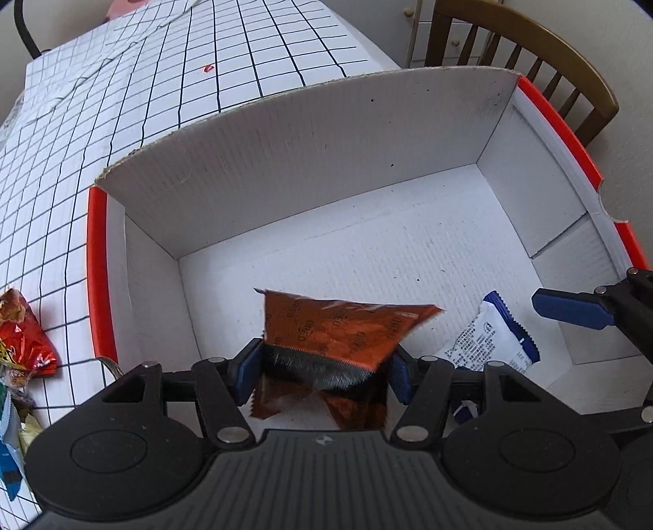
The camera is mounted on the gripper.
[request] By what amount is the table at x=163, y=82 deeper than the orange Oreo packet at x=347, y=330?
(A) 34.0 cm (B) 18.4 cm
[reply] (B) 18.4 cm
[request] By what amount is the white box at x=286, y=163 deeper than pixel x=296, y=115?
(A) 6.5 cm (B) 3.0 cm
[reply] (B) 3.0 cm
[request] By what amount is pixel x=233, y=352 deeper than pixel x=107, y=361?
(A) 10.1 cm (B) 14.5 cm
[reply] (A) 10.1 cm
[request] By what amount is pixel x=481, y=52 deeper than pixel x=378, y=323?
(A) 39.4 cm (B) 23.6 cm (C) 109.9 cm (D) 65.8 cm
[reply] (A) 39.4 cm
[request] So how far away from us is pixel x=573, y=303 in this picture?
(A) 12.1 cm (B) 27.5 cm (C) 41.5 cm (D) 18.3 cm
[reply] (A) 12.1 cm
